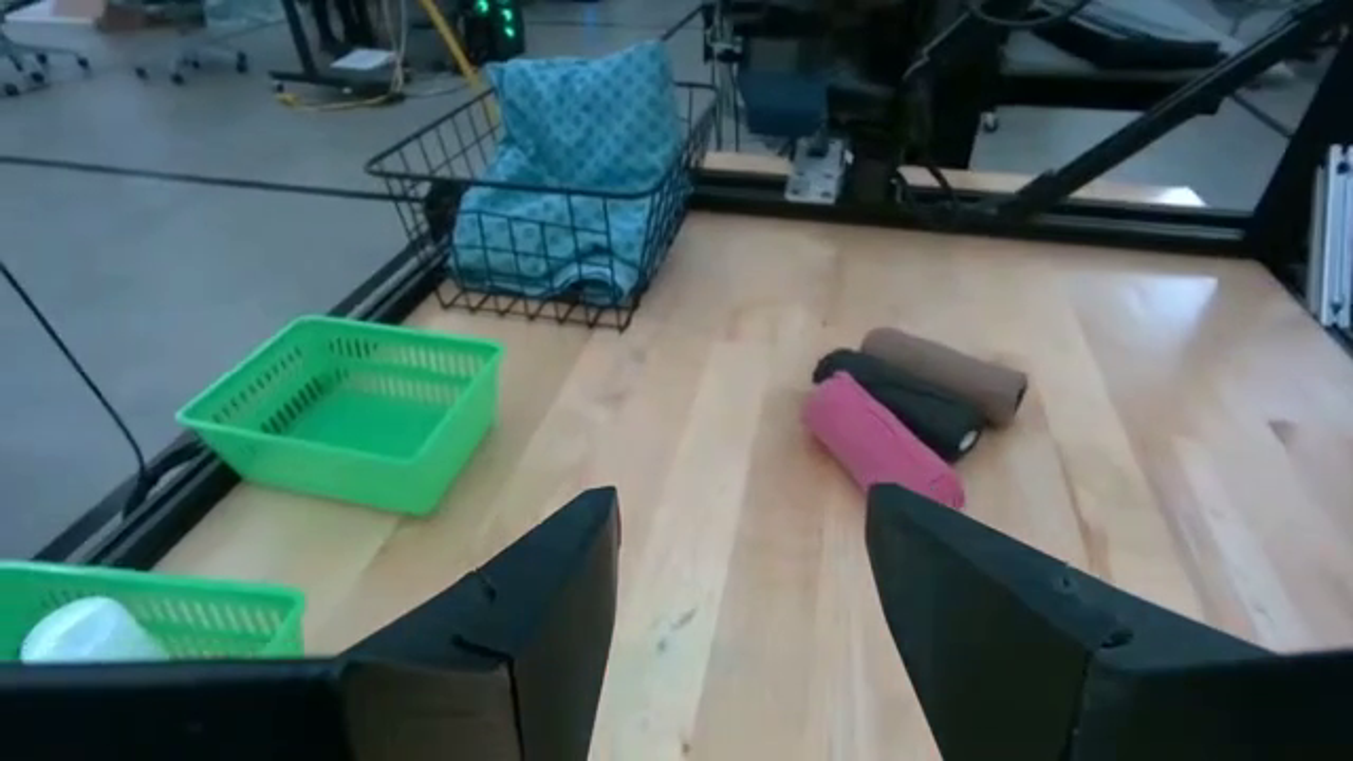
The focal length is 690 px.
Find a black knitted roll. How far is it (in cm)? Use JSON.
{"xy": [941, 419], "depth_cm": 40.4}
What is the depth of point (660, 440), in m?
0.434
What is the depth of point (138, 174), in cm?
305.7
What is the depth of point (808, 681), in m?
0.307
